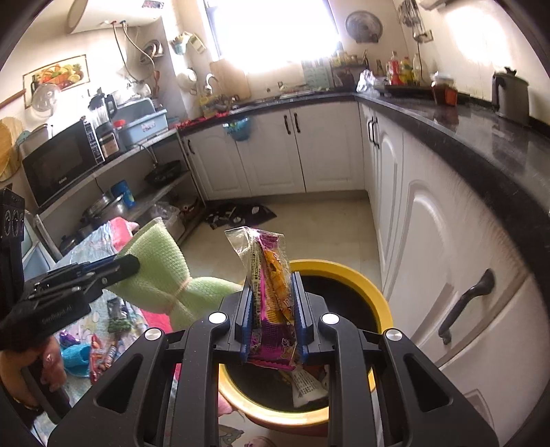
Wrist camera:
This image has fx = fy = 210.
how far away is the bin seen at (344, 272) from the spot at pixel (254, 97)
A rough figure will do.
71 in

how far away is the spot at pixel (309, 281) from the spot at pixel (332, 207)
A rough figure will do.
44 in

how far away is the spot at pixel (300, 377) from the spot at pixel (340, 157)
A rough figure will do.
47 in

how far away is the spot at pixel (317, 113) from the spot at pixel (224, 357)
A rough figure will do.
50 in

Which of the bin seen at (344, 272) and the spot at pixel (317, 113) is at the front, depth-wise?
The bin seen at (344, 272)

Along the viewing direction, how far away is the spot at pixel (309, 281)? A rough figure will do.
14 in

Say the depth of the spot at pixel (340, 157). A rough figure will do.
48 in

